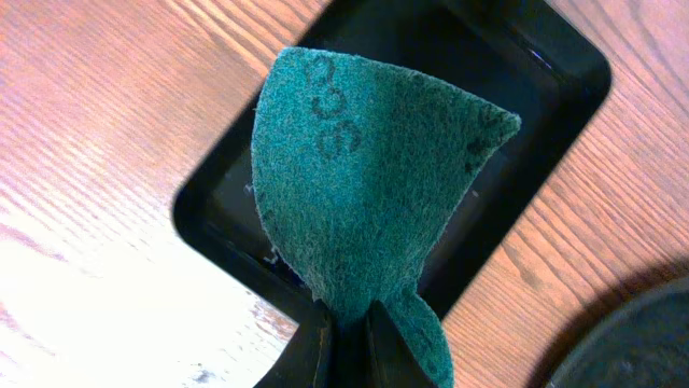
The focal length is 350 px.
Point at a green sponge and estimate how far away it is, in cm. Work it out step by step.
Pixel: (377, 140)
Endpoints: (336, 318), (401, 67)
Size in pixels = sqrt((401 - 336)^2 + (318 - 67)^2) = 259 px
True size ≈ 6.3 cm
Distance from the camera = focal length * true size / size in pixels = 350 * 6.3 / 259 = 8.5 cm
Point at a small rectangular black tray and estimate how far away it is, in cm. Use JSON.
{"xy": [498, 46], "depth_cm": 26.7}
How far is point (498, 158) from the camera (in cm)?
27.2
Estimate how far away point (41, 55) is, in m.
0.238
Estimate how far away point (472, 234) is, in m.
0.266
